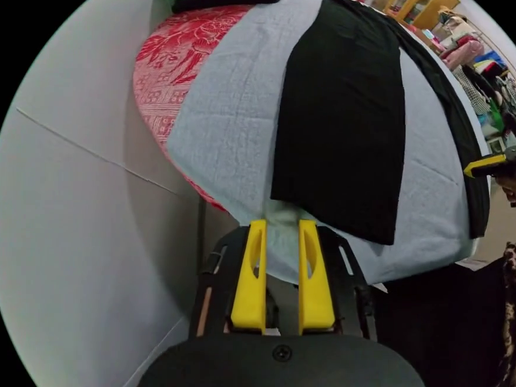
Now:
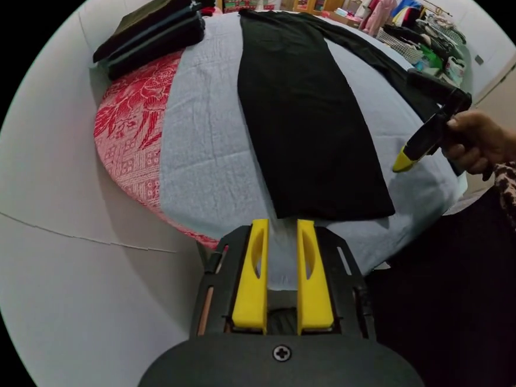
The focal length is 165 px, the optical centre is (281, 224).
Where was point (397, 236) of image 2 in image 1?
[384, 268]
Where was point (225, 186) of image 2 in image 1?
[234, 146]
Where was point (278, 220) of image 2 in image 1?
[271, 200]
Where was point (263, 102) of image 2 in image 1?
[308, 79]
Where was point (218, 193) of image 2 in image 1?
[224, 151]
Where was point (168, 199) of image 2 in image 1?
[176, 140]
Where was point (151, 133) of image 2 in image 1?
[188, 72]
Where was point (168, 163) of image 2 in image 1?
[190, 106]
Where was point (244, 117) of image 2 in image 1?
[282, 87]
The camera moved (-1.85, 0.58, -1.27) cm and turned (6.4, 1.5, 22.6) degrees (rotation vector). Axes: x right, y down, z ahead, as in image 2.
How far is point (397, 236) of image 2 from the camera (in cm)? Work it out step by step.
Same point in image 1: (384, 268)
Lens distortion: too large to triangulate
Estimated depth ~ 22.6 cm
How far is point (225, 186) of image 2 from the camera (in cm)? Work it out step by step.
Same point in image 1: (234, 146)
Lens distortion: too large to triangulate
Estimated depth ~ 20.4 cm
